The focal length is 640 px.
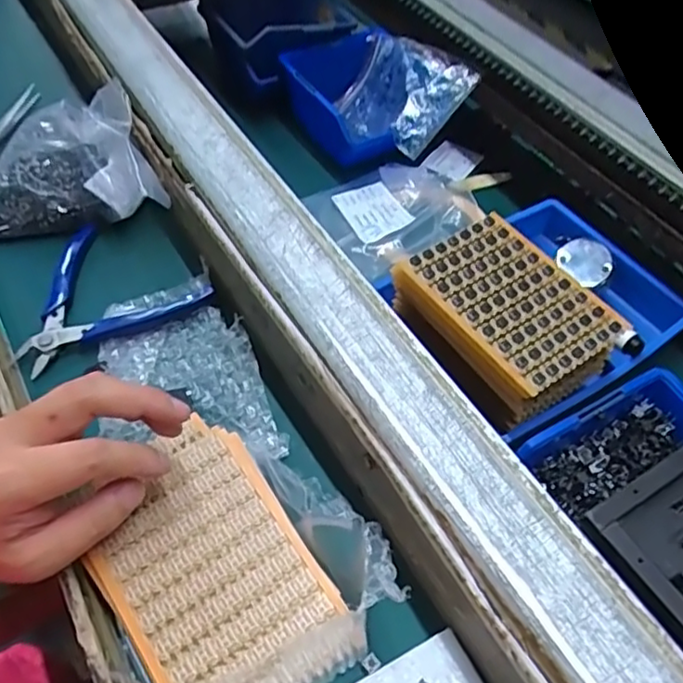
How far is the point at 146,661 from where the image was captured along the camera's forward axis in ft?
0.937

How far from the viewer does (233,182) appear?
401 mm

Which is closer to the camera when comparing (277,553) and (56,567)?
(56,567)

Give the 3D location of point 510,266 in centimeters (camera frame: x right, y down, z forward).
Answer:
(11.1, -4.9, 42.1)

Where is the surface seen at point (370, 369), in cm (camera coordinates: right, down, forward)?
(1.4, 1.4, 31.8)

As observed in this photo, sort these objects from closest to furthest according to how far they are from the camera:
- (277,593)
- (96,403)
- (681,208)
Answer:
1. (96,403)
2. (277,593)
3. (681,208)

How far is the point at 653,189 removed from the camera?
453 mm

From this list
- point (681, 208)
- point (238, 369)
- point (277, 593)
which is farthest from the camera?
point (681, 208)

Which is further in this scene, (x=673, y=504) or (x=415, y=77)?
(x=415, y=77)

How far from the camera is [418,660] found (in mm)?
289

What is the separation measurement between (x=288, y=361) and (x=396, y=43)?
1.381 feet

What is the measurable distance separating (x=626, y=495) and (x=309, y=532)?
0.490 feet

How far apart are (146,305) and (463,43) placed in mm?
374

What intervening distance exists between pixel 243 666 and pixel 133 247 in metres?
0.296

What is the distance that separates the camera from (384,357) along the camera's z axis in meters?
0.323

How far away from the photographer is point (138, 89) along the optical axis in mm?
457

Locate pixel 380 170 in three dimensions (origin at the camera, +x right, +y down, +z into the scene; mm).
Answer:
(37, -159, 597)

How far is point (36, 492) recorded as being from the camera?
26.3 cm

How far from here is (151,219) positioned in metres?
0.464

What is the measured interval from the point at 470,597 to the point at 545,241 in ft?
1.225

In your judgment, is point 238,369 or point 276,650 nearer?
point 276,650

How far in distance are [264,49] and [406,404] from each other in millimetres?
438

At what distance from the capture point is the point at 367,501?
1.143 ft
